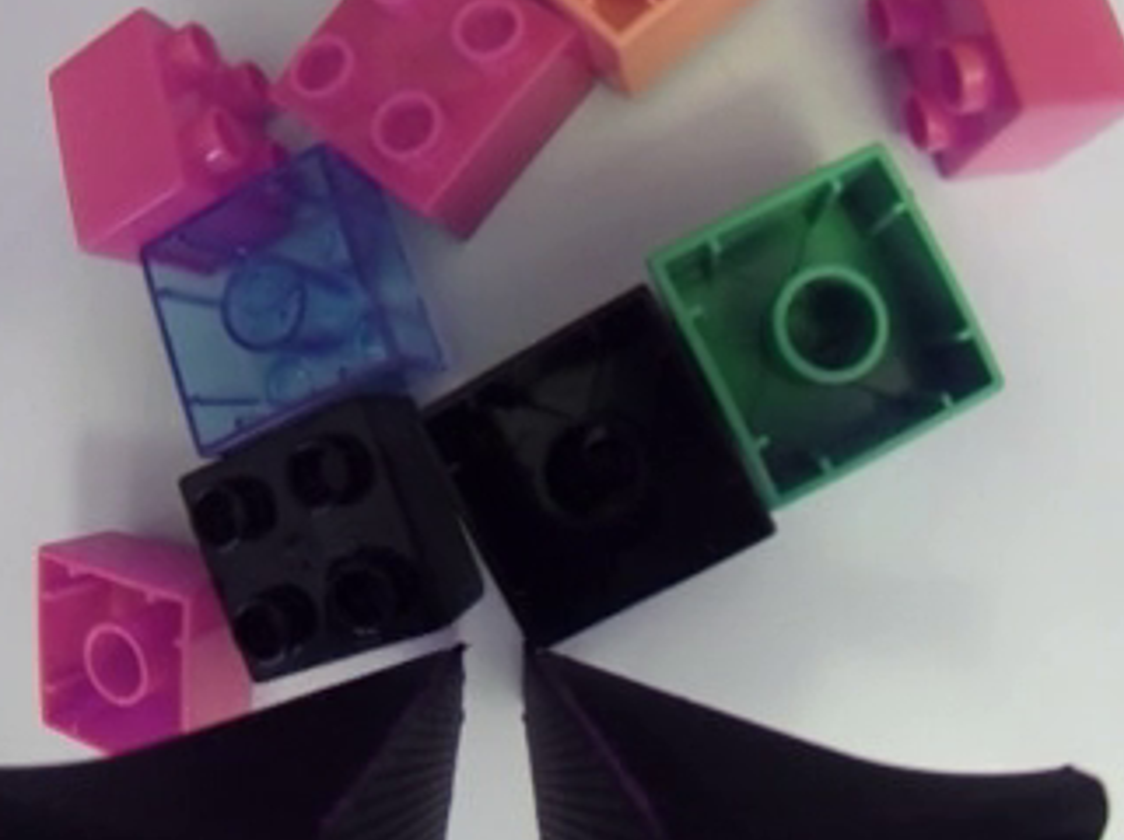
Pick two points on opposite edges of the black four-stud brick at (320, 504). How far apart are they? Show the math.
Actual size: about 3.1 cm
Endpoints: (286, 418), (379, 649)
Size in the image = sqrt((379 - 286)^2 + (649 - 418)^2) = 249 px
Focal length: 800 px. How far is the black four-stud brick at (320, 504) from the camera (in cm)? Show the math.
Distance from the camera = focal length * actual size / size in the image = 800 * 3.1 / 249 = 10.0 cm
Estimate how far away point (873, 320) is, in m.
0.082
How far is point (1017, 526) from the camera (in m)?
0.097
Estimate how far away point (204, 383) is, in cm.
10.1
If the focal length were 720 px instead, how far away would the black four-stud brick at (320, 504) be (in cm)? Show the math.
Distance from the camera = focal length * actual size / size in the image = 720 * 3.1 / 249 = 9.0 cm
